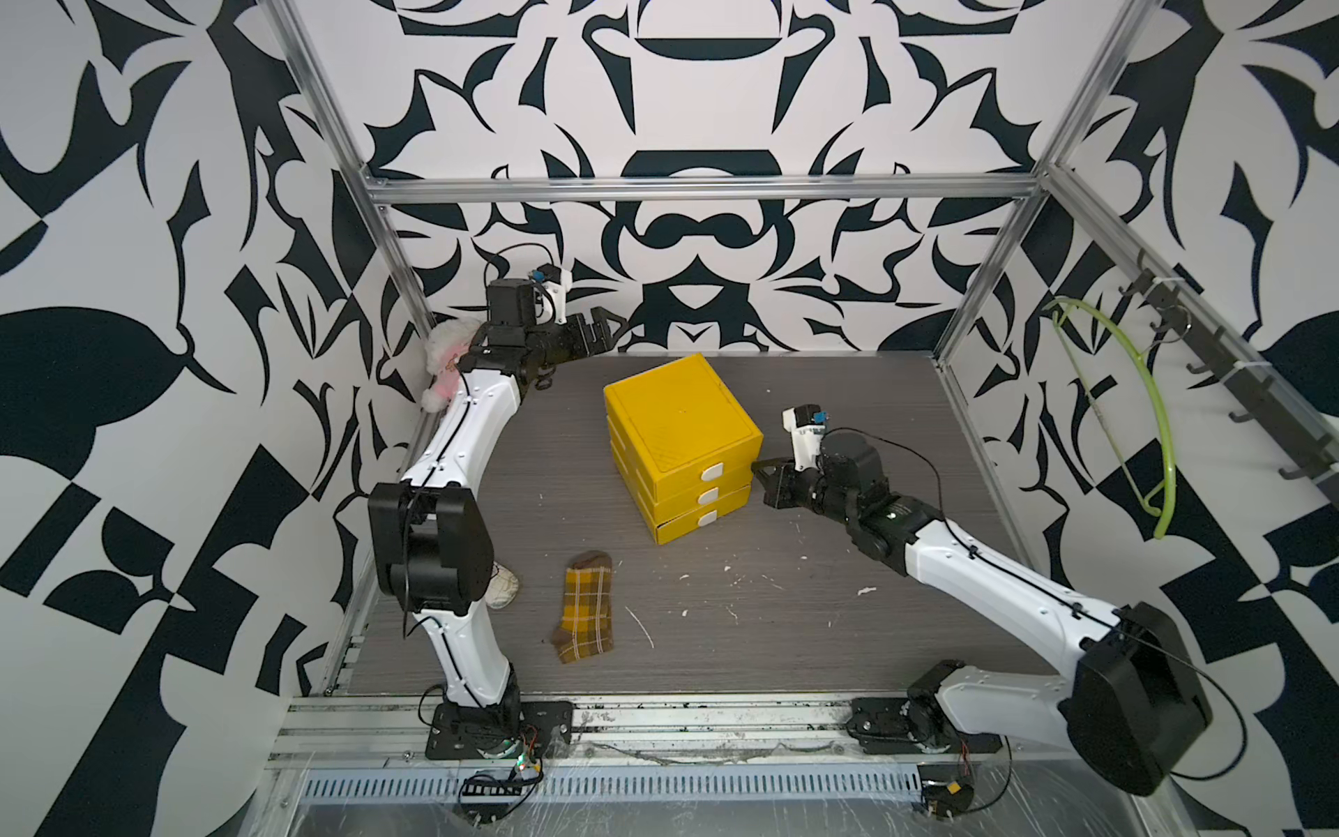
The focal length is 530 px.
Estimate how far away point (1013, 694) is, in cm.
55.4
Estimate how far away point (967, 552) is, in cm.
53.9
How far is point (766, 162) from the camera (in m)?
0.928
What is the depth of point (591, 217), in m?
1.006
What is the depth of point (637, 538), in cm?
94.8
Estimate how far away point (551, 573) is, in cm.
89.9
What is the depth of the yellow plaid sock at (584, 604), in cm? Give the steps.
Edges: (584, 549), (584, 658)
Actual size ≈ 17.5 cm
Apparent size = 658 - 549 = 109 px
Distance from the camera = focal length × actual size / apparent size = 530 × 17.5 / 109 = 85.1 cm
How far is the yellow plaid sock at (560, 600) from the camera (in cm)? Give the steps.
Edges: (554, 642), (566, 559)
Actual size ≈ 13.1 cm
Apparent size = √((566 - 554)² + (642 - 559)²) = 84 px
Distance from the camera = focal length × actual size / apparent size = 530 × 13.1 / 84 = 82.7 cm
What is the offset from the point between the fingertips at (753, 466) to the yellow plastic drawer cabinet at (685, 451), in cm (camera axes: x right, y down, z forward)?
-10.8, -2.6, -2.8
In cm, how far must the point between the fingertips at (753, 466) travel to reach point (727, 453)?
5.9
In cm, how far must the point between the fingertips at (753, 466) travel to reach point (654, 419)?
17.3
